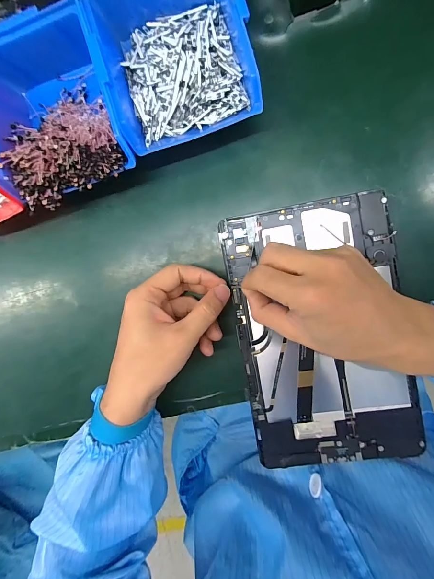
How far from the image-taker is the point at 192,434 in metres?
0.470

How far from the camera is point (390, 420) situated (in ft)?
0.880

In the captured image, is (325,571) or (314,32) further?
(314,32)

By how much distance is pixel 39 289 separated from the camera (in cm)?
33.6

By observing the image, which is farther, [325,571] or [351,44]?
[351,44]

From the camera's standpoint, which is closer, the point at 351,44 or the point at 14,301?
the point at 351,44

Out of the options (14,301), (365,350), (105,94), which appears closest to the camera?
(365,350)

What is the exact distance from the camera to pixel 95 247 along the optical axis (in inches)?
12.55

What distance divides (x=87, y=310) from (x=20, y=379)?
0.395 feet

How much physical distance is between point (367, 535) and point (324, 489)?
0.045 metres

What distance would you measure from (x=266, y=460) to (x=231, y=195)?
26.1cm

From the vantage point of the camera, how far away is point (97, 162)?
26.0 centimetres

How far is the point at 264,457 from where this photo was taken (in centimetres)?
28.7

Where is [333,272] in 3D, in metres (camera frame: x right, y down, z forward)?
(0.076, -0.012, 0.187)

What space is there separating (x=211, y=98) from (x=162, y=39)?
77mm

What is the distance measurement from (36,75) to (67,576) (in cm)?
47.0

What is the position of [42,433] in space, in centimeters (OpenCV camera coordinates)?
(-19.6, 16.0, 35.2)

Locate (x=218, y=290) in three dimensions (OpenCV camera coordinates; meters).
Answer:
(0.002, -0.001, 0.264)

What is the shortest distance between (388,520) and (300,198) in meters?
0.290

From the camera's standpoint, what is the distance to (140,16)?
0.268 metres

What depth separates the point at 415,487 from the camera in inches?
9.98

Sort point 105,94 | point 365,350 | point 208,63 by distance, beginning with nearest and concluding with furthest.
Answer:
point 365,350, point 105,94, point 208,63

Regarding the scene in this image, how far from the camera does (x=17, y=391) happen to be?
0.361 metres
